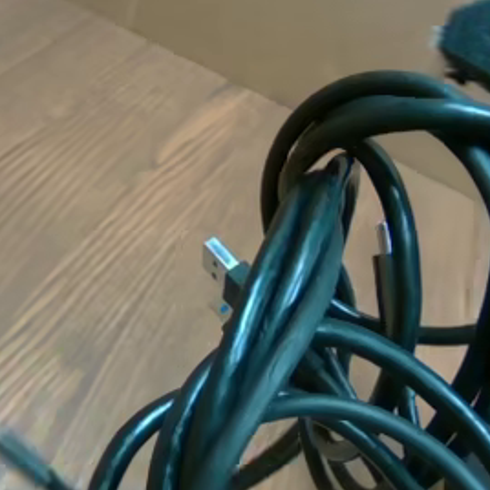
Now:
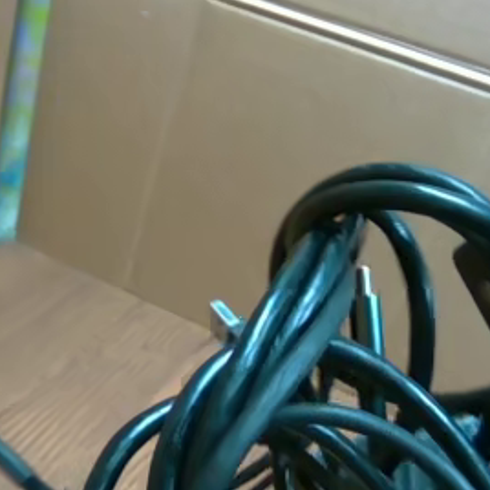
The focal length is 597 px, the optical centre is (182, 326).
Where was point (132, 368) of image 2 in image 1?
[143, 113]
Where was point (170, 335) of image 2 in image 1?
[184, 80]
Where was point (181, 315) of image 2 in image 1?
[195, 60]
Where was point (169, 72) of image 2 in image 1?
out of view
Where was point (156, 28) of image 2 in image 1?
out of view
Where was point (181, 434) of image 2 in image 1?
on the gripper
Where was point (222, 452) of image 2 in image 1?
on the gripper
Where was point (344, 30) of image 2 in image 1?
out of view
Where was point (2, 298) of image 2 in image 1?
out of view
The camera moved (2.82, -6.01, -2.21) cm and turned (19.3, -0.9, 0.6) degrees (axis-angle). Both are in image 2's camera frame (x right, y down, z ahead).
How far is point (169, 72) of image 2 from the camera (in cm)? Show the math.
Match in image 1: out of view, so can't triangulate
Estimated depth: about 78.4 cm
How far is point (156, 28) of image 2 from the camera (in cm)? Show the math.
Match in image 1: out of view, so can't triangulate
Estimated depth: about 76.9 cm
